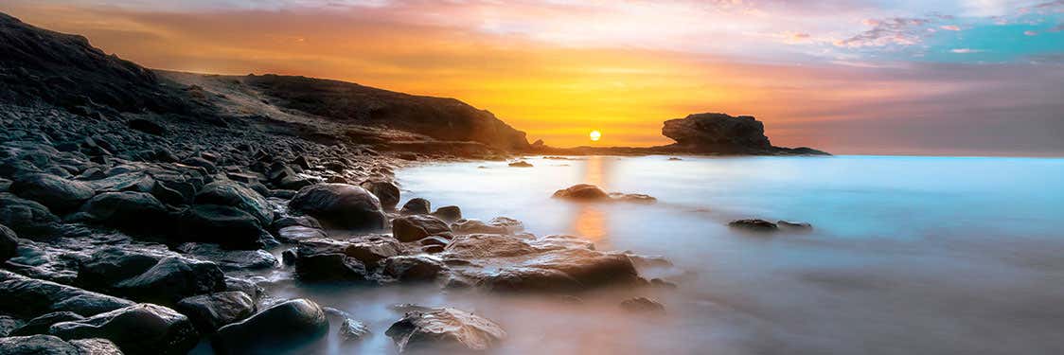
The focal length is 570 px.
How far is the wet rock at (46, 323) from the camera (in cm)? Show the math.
Edge pixels: (9, 335), (77, 313)
True size: about 33.2 cm
Size in pixels = sqrt((77 - 9)^2 + (335 - 313)^2) = 71 px
Distance from the camera = focal length * true size / size in pixels = 570 * 33.2 / 71 = 266.5 cm
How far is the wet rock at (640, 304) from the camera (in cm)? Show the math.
Edge pixels: (620, 303), (664, 305)
True size: about 33.2 cm
Size in pixels = sqrt((664 - 620)^2 + (305 - 303)^2) = 44 px
Distance from the camera = focal length * true size / size in pixels = 570 * 33.2 / 44 = 430.1 cm
